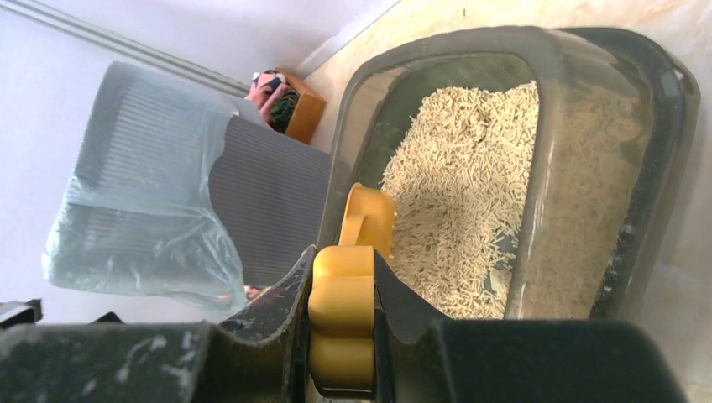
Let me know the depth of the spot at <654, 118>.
The camera is 158 millimetres from the spot at <654, 118>.
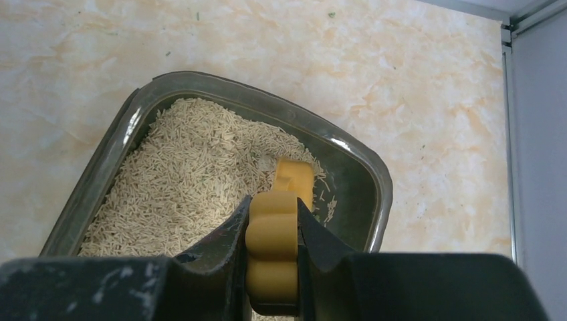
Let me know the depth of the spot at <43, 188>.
The camera is 277 millimetres from the spot at <43, 188>.
